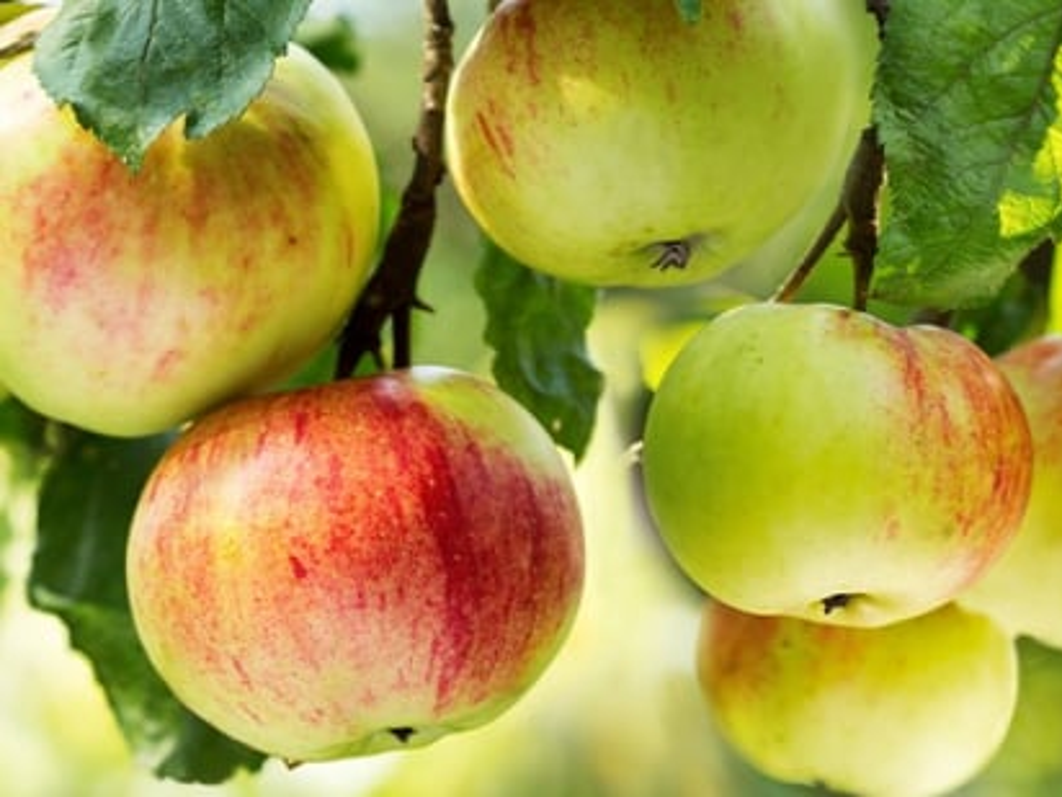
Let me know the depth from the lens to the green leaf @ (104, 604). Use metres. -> Maybe 0.63 metres.
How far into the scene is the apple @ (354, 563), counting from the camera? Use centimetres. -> About 53 centimetres from the camera.
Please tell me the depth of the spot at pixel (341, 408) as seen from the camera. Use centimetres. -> Close to 54 centimetres.
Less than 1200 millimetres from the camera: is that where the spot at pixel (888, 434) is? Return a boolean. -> True
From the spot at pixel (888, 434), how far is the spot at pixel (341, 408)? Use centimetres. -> 9 centimetres or so.
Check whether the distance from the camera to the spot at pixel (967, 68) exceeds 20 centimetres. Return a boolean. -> True
